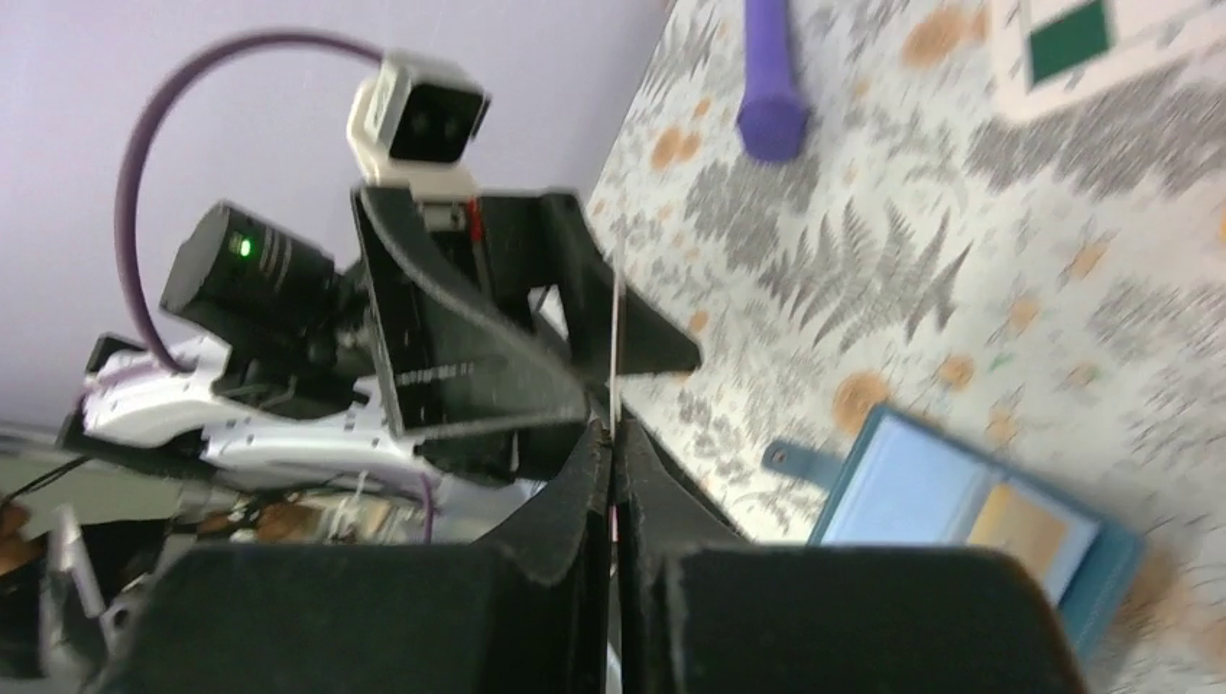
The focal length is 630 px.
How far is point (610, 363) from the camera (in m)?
0.288
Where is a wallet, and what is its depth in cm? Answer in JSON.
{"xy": [921, 490], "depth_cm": 31.4}
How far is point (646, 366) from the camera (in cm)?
29.3
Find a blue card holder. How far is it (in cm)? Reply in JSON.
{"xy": [1109, 564], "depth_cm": 22.0}
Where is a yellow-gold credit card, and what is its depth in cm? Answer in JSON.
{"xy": [1019, 528], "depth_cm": 26.1}
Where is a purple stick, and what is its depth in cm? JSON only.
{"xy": [772, 116], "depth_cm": 44.3}
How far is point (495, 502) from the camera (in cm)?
74.0
